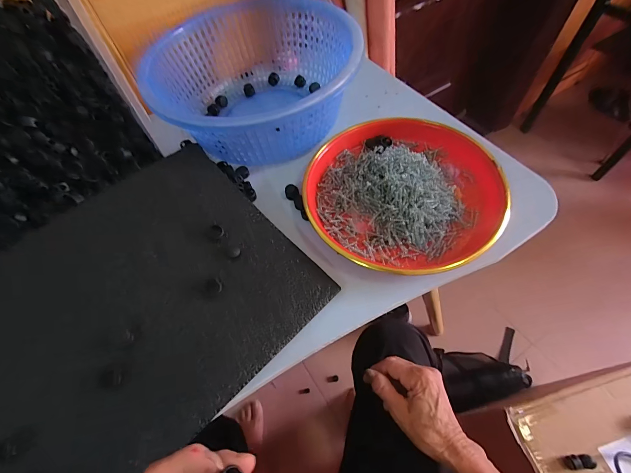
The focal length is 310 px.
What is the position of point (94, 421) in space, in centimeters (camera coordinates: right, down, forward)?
(-18.2, 15.3, 25.4)

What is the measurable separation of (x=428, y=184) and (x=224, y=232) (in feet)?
0.752

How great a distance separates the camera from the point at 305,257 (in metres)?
0.325

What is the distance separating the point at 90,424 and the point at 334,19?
52.6 centimetres

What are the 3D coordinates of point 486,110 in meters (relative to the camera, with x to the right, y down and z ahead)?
(0.798, -0.588, 1.436)

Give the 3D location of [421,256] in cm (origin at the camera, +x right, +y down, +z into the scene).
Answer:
(11.1, 2.1, 32.3)

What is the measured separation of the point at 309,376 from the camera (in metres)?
0.907

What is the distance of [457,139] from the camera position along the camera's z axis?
375 mm

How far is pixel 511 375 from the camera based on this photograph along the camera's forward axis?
0.770m

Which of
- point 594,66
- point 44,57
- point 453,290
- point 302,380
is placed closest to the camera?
point 44,57

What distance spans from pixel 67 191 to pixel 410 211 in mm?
365

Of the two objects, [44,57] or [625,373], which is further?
[625,373]

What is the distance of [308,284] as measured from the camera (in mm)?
310

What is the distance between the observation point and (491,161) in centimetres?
35.0

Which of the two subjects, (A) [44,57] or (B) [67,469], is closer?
(B) [67,469]

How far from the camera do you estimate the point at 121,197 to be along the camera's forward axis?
0.332 metres

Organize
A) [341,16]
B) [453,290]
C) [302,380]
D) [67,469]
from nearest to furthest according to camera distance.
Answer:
[67,469], [341,16], [302,380], [453,290]

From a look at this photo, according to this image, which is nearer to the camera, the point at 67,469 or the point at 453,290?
the point at 67,469

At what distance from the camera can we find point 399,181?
13.46 inches

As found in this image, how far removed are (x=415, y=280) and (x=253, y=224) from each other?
18.3cm

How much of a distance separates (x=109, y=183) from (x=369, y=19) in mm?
462

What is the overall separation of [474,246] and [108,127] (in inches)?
16.72

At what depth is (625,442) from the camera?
43.3 cm
